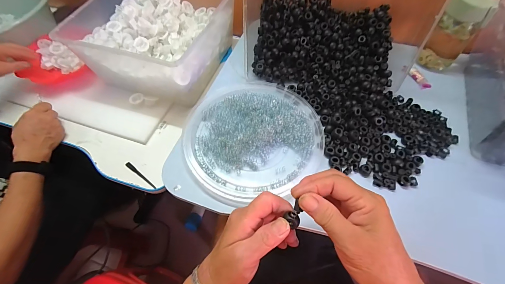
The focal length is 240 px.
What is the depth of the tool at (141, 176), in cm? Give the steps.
Edges: (126, 162), (156, 189)
Physical size across the view ≈ 7.8 cm
Size in the image = √((156 − 126)² + (189 − 162)²) = 40 px
Distance = focal length × physical size ÷ size in the image = 240 × 7.8 ÷ 40 = 46.8 cm
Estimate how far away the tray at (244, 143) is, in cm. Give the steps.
Edges: (181, 142), (324, 142)
Physical size across the view ≈ 25.0 cm
Size in the image = 324 − 181 = 143 px
Distance = focal length × physical size ÷ size in the image = 240 × 25.0 ÷ 143 = 42.0 cm
